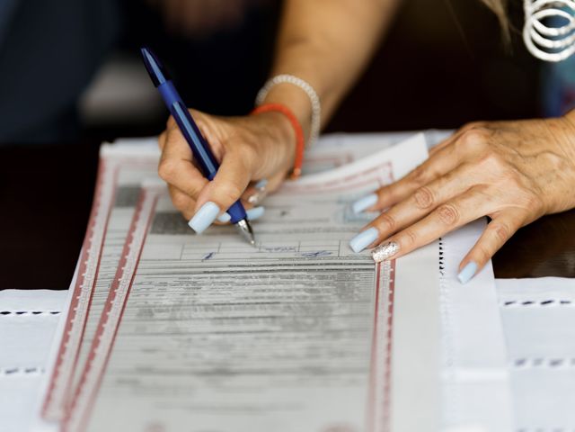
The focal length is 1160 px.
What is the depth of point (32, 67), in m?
1.00
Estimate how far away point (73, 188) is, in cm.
77.8
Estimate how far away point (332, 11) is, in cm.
87.2
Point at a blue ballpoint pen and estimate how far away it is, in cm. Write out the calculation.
Position in the image: (192, 134)
Edge pixels: (142, 48), (253, 244)
Size in pixels = √((253 - 142)² + (244 - 48)²) = 225 px
Physical size ≈ 13.5 cm
Depth = focal length · physical size / size in pixels = 1160 · 13.5 / 225 = 69.6 cm
